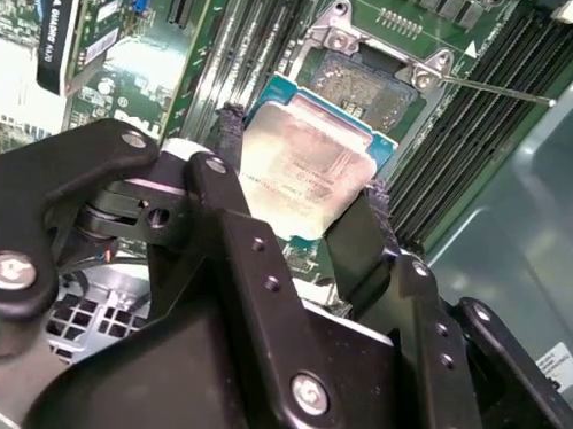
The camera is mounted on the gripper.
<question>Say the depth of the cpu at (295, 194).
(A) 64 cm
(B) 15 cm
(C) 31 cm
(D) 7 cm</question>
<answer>B</answer>
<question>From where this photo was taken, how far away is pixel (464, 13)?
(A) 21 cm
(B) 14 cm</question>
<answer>A</answer>
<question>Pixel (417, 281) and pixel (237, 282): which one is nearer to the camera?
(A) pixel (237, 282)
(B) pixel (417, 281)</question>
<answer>A</answer>
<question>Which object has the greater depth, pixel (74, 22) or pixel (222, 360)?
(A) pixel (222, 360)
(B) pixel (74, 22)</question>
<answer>B</answer>
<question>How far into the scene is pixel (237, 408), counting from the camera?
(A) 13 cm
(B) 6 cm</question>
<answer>B</answer>
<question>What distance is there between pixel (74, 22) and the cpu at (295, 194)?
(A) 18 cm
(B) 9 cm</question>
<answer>B</answer>
